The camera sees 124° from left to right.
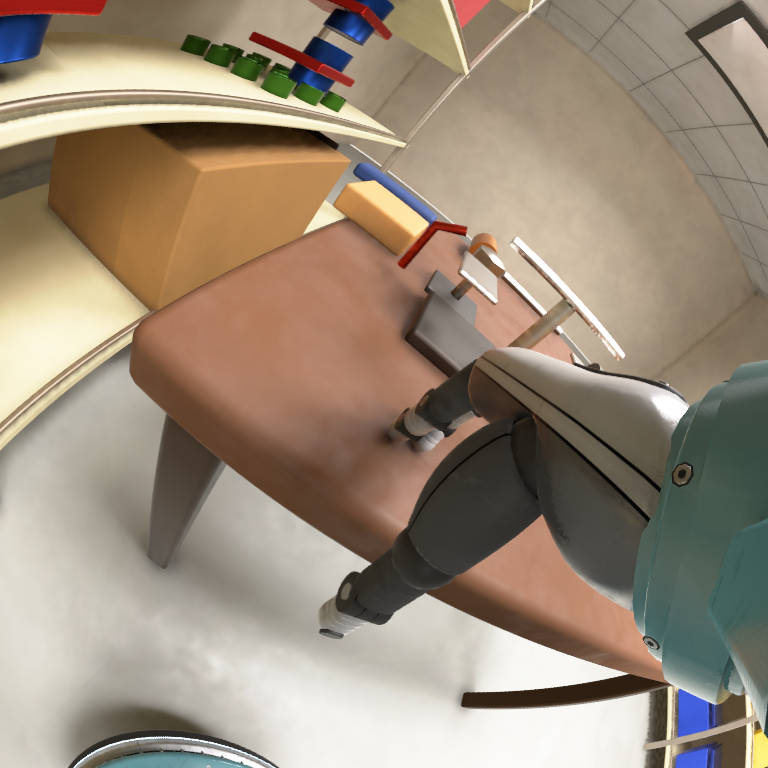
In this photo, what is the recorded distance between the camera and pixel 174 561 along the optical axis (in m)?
0.639

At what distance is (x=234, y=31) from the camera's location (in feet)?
4.006

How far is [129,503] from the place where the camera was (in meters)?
0.645

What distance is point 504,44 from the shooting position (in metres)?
2.887

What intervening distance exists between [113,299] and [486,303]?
859 mm

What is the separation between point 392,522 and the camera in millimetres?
176

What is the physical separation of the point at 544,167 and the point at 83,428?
203.26 inches

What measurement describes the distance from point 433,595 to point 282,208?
1.083 m

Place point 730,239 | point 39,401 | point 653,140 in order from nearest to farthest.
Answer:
point 39,401 → point 653,140 → point 730,239

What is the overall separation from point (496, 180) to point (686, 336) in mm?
3910

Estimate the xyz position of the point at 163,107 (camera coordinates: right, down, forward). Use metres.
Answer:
(-0.303, -0.380, 0.313)

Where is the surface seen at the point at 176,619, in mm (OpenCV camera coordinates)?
(-452, 513, 560)

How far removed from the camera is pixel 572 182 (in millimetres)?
3733

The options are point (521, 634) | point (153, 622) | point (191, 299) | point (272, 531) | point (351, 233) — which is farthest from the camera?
point (272, 531)

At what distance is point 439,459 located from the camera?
22.6cm

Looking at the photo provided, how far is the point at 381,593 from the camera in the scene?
99 mm

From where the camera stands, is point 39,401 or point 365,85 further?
point 365,85

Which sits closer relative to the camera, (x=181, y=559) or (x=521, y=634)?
(x=521, y=634)

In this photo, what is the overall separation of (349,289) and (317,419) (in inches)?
5.41

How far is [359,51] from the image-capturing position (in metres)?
2.343

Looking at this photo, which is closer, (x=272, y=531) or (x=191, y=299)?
(x=191, y=299)

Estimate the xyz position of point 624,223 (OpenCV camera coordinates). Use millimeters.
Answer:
(3329, -2221, 3768)

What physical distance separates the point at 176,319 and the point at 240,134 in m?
0.870
